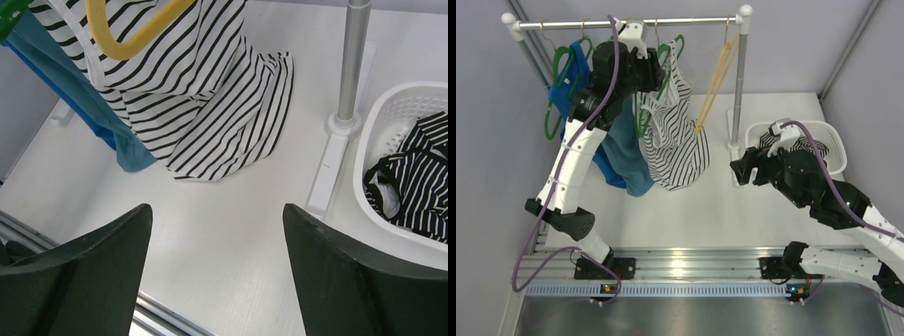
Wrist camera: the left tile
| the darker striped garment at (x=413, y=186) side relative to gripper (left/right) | right |
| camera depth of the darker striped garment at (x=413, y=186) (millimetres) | 400 |
